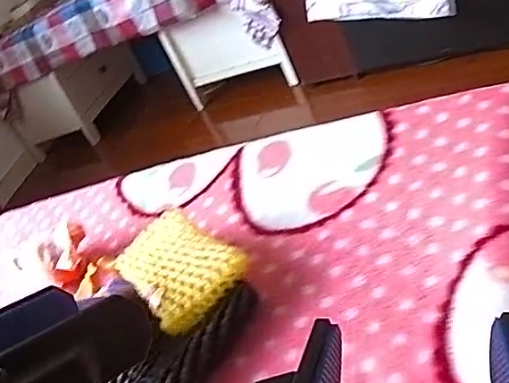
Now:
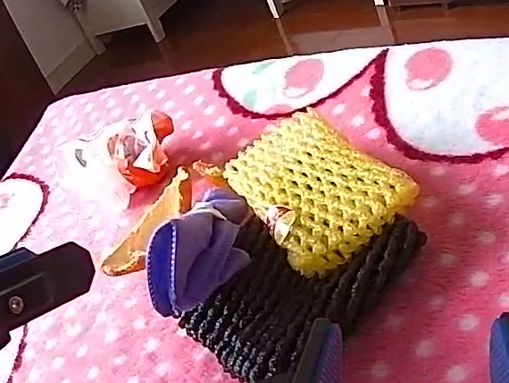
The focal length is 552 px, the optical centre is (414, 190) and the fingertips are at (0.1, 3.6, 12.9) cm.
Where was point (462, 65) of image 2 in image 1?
[299, 152]
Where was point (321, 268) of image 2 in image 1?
[183, 328]
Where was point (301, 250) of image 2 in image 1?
[166, 316]
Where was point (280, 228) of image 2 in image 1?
[153, 301]
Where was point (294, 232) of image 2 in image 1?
[162, 303]
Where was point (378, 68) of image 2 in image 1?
[236, 163]
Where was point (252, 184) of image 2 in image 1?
[135, 272]
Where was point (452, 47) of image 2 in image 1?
[292, 137]
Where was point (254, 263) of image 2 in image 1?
[142, 329]
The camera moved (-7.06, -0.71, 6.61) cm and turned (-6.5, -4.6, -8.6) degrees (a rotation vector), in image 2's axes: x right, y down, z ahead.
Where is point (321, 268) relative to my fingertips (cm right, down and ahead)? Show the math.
Same point in image 1: (183, 328)
Lens distortion: too large to triangulate
Estimated depth ~ 21.4 cm
Right of the camera = (x - centre x) * depth / focal length = (321 - 414) * 21.4 / 552 = -3.6 cm
Down from the camera = (y - centre y) * depth / focal length = (268 - 190) * 21.4 / 552 = 3.0 cm
From the fingertips = (right, down, depth) - fingertips = (-3.6, 3.0, 21.4) - (0.1, 3.6, 12.9) = (-3.7, -0.6, 8.5) cm
Between the fingers? no
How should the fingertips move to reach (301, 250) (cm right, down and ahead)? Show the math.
Same point in image 1: (166, 316)
Lens distortion: too large to triangulate
Estimated depth ~ 21.3 cm
Right of the camera = (x - centre x) * depth / focal length = (301 - 414) * 21.3 / 552 = -4.4 cm
Down from the camera = (y - centre y) * depth / focal length = (250 - 190) * 21.3 / 552 = 2.3 cm
From the fingertips = (right, down, depth) - fingertips = (-4.4, 2.3, 21.3) - (0.1, 3.6, 12.9) = (-4.5, -1.3, 8.4) cm
Between the fingers? no
